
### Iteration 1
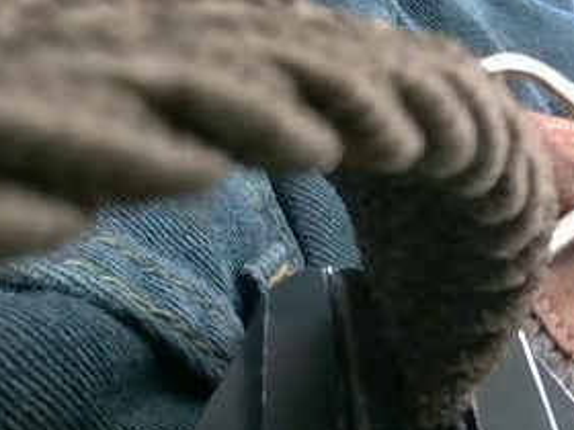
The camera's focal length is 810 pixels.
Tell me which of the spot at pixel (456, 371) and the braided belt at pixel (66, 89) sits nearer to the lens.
the braided belt at pixel (66, 89)

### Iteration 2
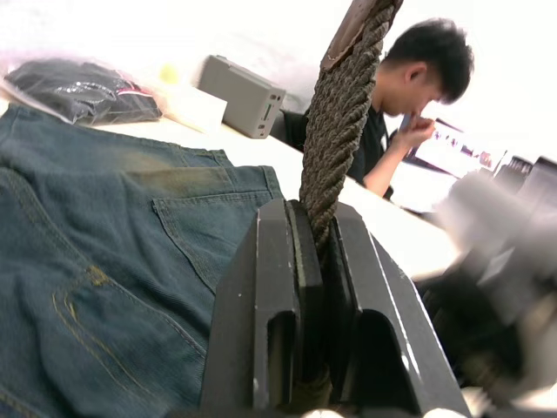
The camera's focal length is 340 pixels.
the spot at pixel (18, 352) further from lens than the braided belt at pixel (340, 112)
yes
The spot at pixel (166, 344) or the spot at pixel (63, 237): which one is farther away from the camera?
the spot at pixel (63, 237)
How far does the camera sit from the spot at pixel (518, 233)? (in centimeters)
roughly 11.0 cm

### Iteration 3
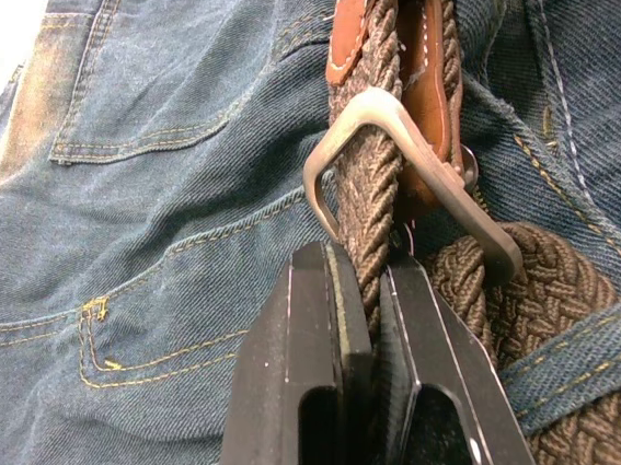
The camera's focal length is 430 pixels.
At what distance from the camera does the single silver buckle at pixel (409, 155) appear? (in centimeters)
roughly 7.4 cm
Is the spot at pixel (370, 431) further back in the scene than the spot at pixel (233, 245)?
no

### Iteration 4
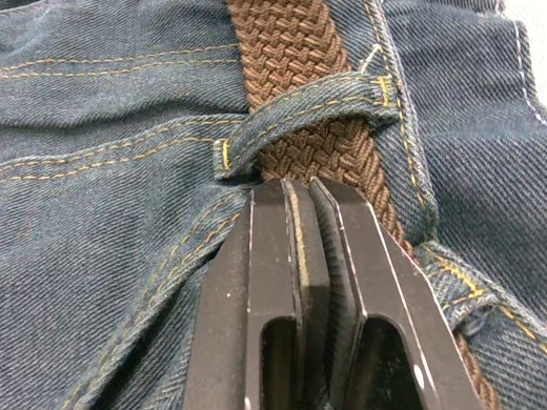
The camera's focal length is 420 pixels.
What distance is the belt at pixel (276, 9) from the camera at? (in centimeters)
roughly 11.3 cm
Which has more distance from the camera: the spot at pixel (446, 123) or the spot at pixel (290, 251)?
the spot at pixel (446, 123)
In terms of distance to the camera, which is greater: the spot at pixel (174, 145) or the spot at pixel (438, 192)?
the spot at pixel (174, 145)
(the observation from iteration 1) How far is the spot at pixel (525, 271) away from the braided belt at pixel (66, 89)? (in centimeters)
roughly 3.3 cm
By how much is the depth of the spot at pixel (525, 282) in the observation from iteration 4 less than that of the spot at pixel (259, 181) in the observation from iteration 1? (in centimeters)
4.2 cm
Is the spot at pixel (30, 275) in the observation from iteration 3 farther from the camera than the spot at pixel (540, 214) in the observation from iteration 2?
yes
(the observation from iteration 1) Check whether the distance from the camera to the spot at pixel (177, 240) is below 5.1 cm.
no
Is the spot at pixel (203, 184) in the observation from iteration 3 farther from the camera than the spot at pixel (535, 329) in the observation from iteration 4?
yes
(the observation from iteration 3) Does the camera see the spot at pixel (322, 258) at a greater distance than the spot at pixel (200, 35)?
no
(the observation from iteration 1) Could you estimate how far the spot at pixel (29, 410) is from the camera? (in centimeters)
roughly 7.9 cm
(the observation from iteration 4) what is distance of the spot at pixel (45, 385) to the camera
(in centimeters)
roughly 9.6 cm
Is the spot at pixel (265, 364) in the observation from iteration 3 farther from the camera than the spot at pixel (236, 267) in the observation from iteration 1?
no
